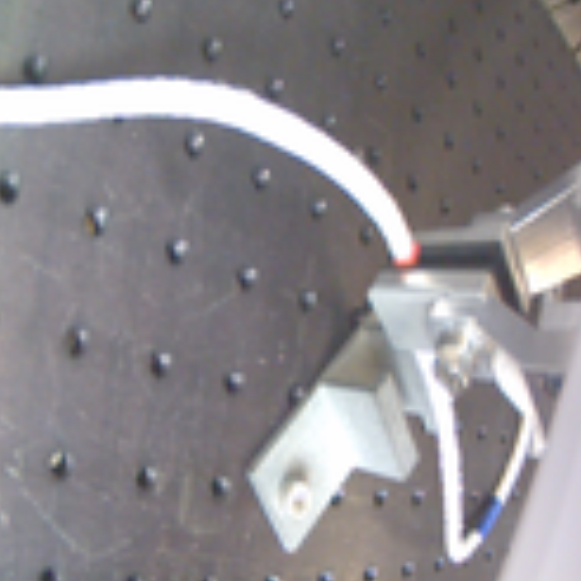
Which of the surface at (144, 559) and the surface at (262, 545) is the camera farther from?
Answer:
the surface at (262, 545)
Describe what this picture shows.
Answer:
A dark metal surface with a grid of holes has a bent metal bracket bolted to it, near a metal assembly with a thick white cable and a thinner white looped wire with a blue band.
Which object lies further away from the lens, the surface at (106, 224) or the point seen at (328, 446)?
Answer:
the point seen at (328, 446)
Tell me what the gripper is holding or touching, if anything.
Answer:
No gripper fingers can be clearly made out, so I can't tell whether it is holding or touching anything.
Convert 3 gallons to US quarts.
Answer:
Three US gallons is 12 US quarts.
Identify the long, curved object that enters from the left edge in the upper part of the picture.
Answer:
It is a thick white cable or tube.
